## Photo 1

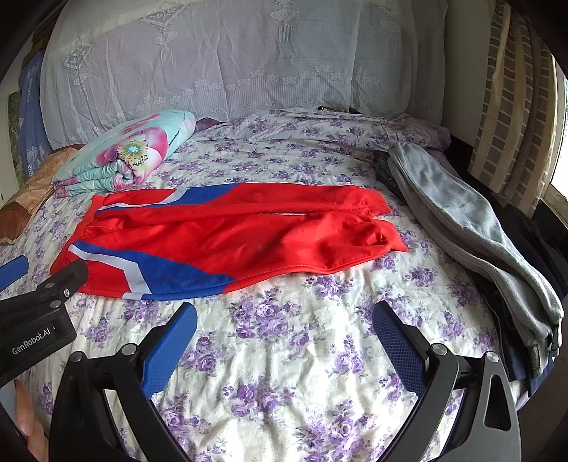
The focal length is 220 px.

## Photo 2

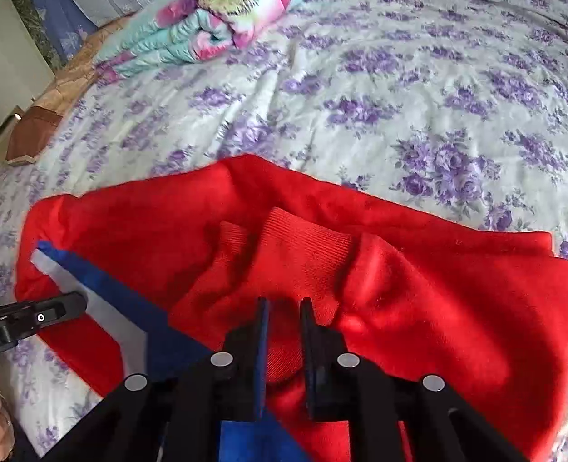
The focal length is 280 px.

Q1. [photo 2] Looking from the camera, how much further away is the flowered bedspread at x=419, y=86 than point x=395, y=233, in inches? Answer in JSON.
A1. {"answer_in": 2.9}

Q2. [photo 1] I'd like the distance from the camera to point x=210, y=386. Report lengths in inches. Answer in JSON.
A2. {"answer_in": 6.7}

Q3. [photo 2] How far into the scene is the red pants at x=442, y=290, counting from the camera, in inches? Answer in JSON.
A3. {"answer_in": 4.3}

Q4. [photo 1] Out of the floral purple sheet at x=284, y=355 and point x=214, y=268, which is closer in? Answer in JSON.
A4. {"answer": "floral purple sheet at x=284, y=355"}

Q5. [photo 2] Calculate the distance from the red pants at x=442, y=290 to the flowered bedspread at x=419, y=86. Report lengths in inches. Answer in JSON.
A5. {"answer_in": 8.0}

